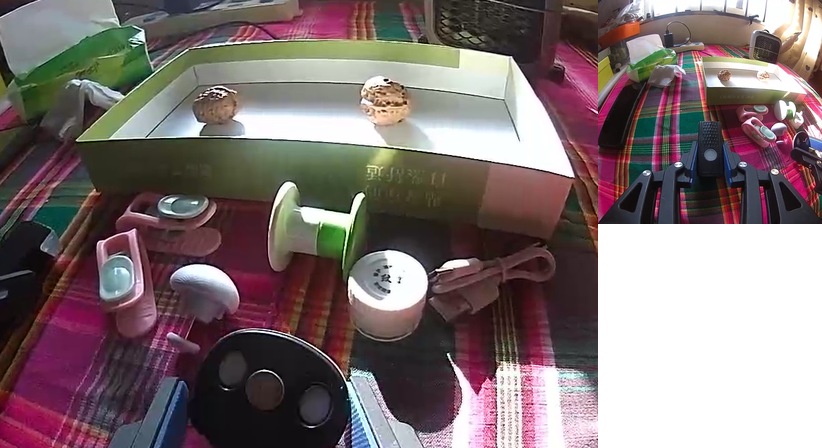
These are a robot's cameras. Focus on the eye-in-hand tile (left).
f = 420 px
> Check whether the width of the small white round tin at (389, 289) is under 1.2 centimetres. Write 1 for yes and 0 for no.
0
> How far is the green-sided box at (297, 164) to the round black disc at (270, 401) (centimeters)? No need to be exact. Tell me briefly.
About 10 centimetres, straight-line.
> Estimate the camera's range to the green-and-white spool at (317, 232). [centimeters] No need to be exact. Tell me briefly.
Somewhere near 14 centimetres.
